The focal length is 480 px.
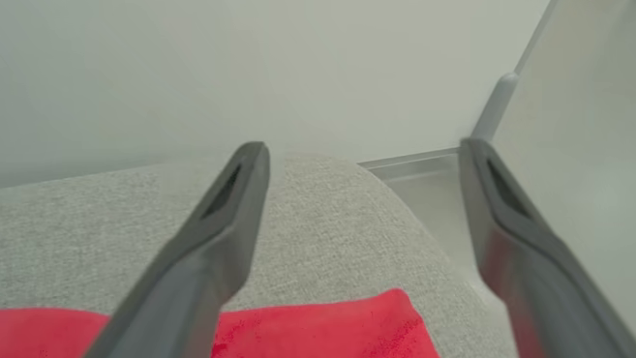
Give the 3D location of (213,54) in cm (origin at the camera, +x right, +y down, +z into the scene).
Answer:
(-12.1, -14.3, 54.2)

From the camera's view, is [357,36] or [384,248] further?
[357,36]

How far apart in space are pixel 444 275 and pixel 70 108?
0.43 meters

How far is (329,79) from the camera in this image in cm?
63.8

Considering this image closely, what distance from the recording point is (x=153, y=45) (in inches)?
19.97

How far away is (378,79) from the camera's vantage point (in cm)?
67.4

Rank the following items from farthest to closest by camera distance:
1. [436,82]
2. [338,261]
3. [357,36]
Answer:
1. [436,82]
2. [357,36]
3. [338,261]

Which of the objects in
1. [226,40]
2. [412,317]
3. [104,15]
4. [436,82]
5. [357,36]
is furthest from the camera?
[436,82]

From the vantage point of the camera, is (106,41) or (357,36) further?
(357,36)

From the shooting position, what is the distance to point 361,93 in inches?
26.85

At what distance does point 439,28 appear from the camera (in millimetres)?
648

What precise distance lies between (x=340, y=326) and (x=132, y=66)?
0.40m

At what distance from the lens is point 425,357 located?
241 mm

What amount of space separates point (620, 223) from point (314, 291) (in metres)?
0.91

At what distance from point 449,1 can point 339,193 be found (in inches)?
15.92

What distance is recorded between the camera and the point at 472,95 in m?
0.79

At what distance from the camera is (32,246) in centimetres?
25.7

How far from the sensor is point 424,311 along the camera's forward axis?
286 millimetres

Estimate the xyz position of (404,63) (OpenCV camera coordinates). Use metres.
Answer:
(0.124, -0.167, 0.670)

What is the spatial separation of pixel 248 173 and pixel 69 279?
0.19 metres

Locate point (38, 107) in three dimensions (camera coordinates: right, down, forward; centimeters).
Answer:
(-29.6, -7.6, 51.1)

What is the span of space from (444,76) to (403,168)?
18.4 cm

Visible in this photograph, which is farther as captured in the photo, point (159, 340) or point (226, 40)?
point (226, 40)
